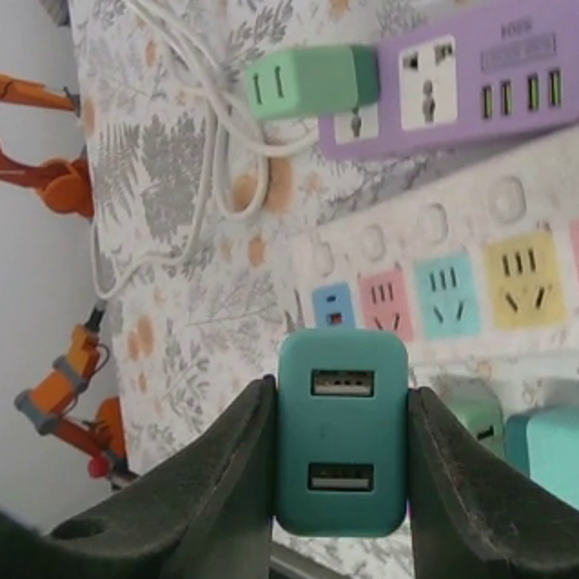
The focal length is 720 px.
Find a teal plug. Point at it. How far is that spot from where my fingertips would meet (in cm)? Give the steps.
Where the fingertips would meet: at (343, 401), depth ≈ 14.9 cm
Teal plug: at (305, 80), depth ≈ 29.4 cm
Forward = object depth - fingertip depth = 29.4 - 14.9 = 14.5 cm
Right of the fingertips ≈ -1.7 cm
Down from the fingertips ≈ -11.3 cm
Total distance = √(forward² + right² + down²) = √(14.5² + (-1.7)² + (-11.3)²) = 18.5 cm
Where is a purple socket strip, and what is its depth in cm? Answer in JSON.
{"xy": [549, 57], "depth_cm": 24.6}
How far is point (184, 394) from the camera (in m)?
0.618
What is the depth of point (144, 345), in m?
0.682
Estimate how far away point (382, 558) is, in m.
0.414
